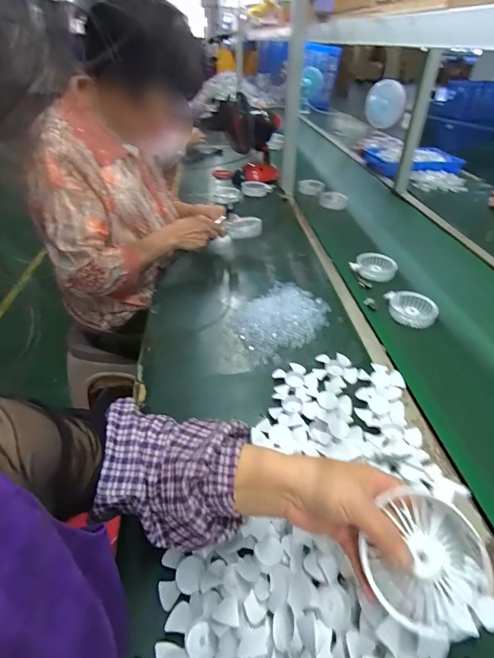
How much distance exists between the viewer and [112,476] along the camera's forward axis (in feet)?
1.17

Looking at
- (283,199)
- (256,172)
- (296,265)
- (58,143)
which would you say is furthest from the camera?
(256,172)

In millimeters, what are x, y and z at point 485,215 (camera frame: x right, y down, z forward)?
(883, -422, 1268)

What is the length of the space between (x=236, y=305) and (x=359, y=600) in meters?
0.53

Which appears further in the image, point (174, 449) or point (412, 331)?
point (412, 331)

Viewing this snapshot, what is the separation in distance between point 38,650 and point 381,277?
83.4cm

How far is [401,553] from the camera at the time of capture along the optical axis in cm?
30.2

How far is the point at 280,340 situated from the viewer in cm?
68.8

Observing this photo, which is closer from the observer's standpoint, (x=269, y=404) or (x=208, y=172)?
(x=269, y=404)

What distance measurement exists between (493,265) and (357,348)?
0.54 m

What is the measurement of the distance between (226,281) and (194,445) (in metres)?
0.55

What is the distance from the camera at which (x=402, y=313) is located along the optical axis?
75.2 cm

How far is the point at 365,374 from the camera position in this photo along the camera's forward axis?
0.62 m

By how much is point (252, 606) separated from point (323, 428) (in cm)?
22.3

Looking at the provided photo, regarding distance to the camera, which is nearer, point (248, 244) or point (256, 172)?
point (248, 244)

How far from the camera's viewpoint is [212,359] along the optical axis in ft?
2.18

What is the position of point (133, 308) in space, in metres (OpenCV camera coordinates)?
(-0.282, -0.058, 0.908)

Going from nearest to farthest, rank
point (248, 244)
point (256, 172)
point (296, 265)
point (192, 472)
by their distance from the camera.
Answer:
point (192, 472)
point (296, 265)
point (248, 244)
point (256, 172)

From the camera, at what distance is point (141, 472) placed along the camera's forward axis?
0.36 m

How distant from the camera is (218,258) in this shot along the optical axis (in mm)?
988

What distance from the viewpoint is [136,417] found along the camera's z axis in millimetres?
392

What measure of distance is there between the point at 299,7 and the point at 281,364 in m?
1.03

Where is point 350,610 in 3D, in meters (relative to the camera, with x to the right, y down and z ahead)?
(0.097, 0.258, 0.364)
